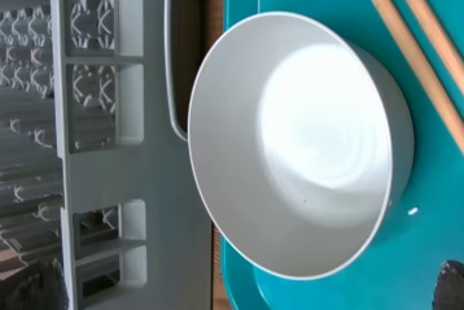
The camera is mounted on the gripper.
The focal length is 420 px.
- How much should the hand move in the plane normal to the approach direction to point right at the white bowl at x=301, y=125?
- Right 1.1 inches and down 1.0 inches
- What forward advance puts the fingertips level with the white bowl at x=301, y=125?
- Roughly 5.7 inches
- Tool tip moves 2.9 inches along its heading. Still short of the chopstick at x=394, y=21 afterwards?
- Yes
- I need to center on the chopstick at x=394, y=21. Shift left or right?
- Right
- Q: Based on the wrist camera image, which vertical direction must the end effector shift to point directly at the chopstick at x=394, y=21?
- Up
